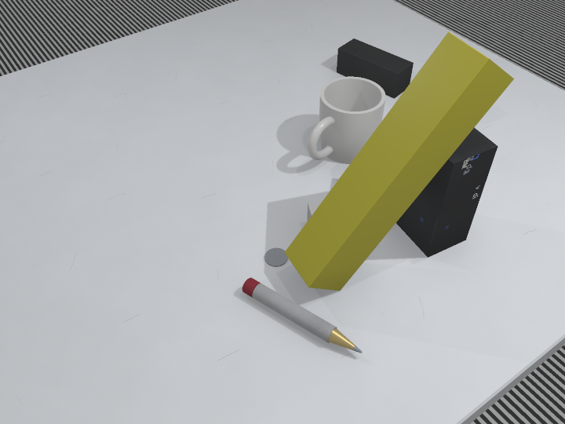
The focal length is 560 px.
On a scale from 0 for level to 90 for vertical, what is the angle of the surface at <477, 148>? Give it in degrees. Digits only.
1
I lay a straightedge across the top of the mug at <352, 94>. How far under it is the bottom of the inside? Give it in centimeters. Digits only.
7
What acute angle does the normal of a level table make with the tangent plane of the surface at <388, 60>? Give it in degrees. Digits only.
90
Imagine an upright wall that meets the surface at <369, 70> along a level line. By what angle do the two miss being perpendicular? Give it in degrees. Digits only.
90
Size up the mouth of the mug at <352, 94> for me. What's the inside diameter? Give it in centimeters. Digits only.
7
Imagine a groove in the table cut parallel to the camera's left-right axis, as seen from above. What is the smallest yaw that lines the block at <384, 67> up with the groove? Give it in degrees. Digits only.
42
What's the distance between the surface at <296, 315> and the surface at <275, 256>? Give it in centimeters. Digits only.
8
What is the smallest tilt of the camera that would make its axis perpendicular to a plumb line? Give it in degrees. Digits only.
46
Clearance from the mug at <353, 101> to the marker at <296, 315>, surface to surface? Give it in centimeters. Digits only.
17
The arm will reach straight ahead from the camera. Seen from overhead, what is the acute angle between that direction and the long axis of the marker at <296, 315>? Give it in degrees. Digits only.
54
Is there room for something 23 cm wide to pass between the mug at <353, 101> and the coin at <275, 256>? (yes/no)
no
